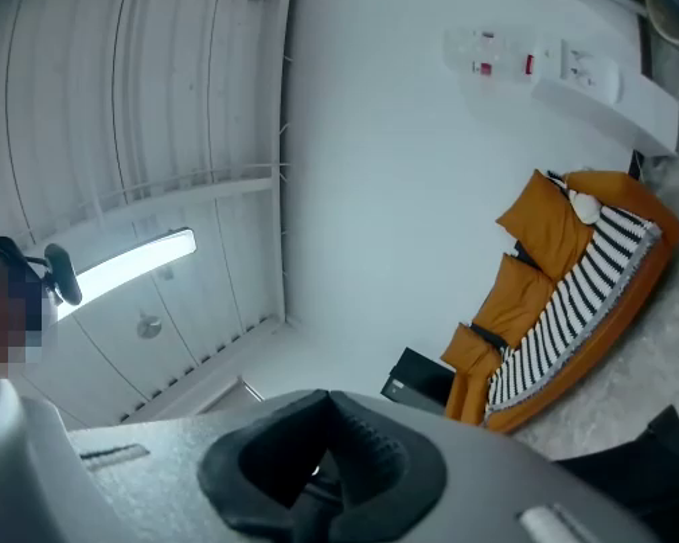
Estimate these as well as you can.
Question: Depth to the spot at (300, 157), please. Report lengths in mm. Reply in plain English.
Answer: Seen from the camera, the spot at (300, 157) lies at a depth of 1971 mm.

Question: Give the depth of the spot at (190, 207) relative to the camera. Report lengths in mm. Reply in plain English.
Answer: The estimated depth of the spot at (190, 207) from the camera is 1567 mm.

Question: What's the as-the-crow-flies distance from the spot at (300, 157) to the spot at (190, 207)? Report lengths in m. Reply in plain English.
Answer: The distance of the spot at (300, 157) from the spot at (190, 207) is about 1.191 m.

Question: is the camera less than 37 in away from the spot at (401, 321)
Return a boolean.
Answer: False

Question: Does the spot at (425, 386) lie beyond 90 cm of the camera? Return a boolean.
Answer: True

